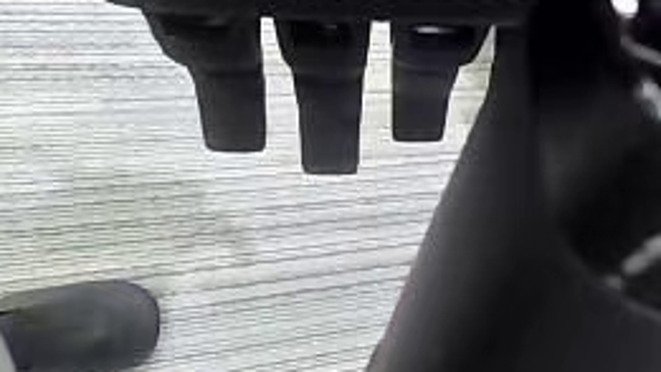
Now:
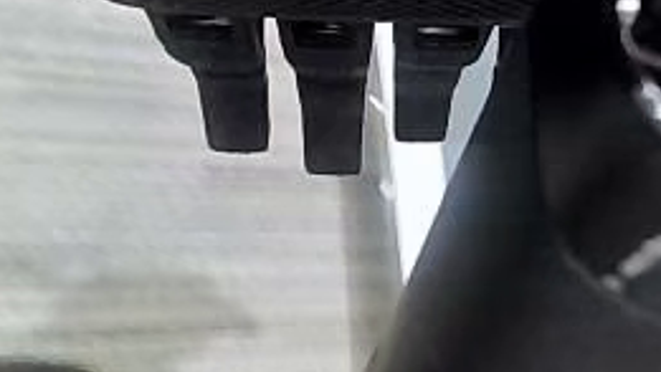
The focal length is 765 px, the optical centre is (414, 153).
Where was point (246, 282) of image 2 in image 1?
out of view
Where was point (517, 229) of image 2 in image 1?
on the gripper
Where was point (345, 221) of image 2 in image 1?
hidden
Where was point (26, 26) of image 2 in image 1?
[201, 223]
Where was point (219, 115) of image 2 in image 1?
on the gripper
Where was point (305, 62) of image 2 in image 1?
on the gripper
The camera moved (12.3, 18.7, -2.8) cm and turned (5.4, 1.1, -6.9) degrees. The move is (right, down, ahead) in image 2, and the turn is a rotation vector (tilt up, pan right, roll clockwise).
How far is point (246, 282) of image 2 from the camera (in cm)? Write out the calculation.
Same point in image 1: out of view, so can't triangulate
Depth by eye ≈ 61.0 cm
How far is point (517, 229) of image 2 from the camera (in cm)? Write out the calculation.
Same point in image 1: it moves with the camera, so can't triangulate
Depth by eye ≈ 6.6 cm
